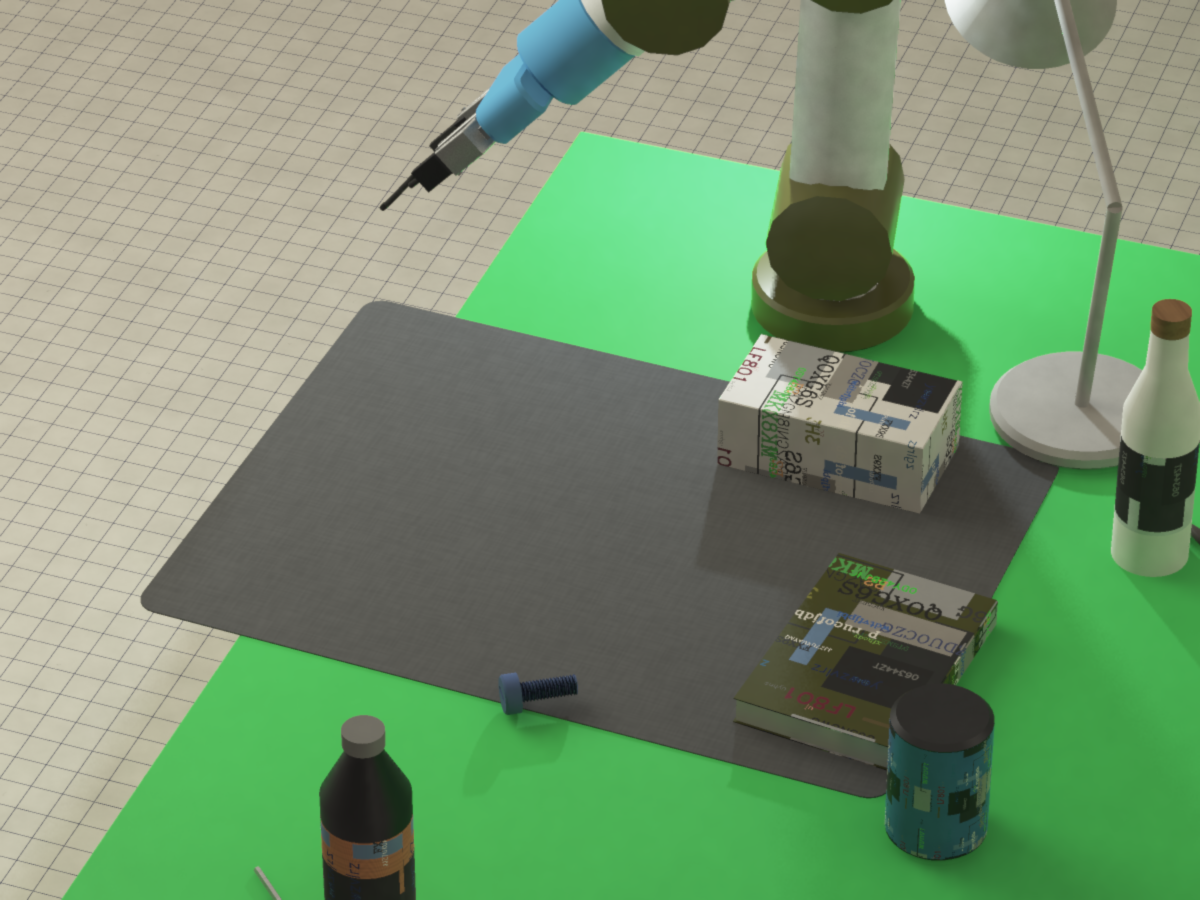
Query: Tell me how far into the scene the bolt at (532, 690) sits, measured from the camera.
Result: 3.36 m
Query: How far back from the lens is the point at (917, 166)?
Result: 5.09 m
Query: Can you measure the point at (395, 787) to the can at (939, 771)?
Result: 0.39 m
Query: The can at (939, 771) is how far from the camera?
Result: 3.18 m
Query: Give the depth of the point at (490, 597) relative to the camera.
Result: 3.47 m
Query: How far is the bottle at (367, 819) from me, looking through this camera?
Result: 3.07 m
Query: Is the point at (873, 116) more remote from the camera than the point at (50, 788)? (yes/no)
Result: no
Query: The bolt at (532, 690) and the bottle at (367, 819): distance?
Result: 0.31 m
